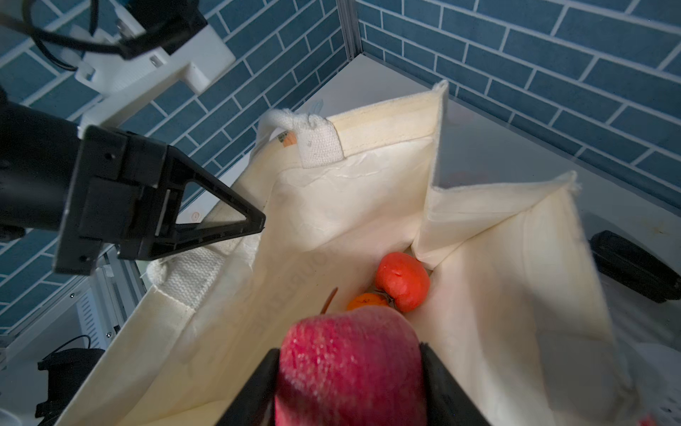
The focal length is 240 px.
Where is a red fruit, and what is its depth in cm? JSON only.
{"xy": [351, 373], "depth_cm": 7.2}
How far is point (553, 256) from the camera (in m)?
0.131
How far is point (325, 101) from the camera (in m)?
0.591
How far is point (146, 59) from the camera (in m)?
0.136
